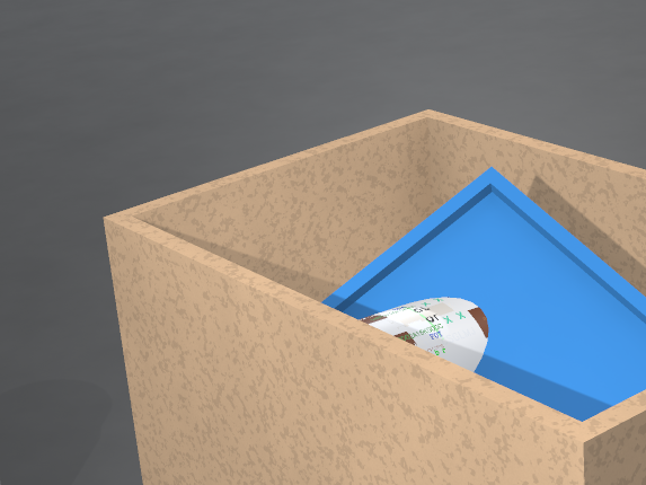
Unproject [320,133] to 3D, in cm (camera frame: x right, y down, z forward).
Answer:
(-0.2, -9.4, 134.8)

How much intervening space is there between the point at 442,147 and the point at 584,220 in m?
0.101

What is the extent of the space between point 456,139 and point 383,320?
159mm

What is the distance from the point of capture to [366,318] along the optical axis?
67.8 cm

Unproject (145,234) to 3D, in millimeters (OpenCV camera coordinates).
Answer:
(-79, -4, 691)

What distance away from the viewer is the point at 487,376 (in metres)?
0.670

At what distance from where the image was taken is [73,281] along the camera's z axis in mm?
1089

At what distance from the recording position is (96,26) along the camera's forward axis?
1784 millimetres

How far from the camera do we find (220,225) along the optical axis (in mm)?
747

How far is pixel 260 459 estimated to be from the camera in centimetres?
66.4

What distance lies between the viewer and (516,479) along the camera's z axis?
52.4cm

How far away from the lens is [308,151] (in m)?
0.777

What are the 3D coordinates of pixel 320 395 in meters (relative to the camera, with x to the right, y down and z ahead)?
(-0.001, 0.060, 0.609)

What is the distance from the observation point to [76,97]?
1519 mm

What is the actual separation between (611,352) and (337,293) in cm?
12.4
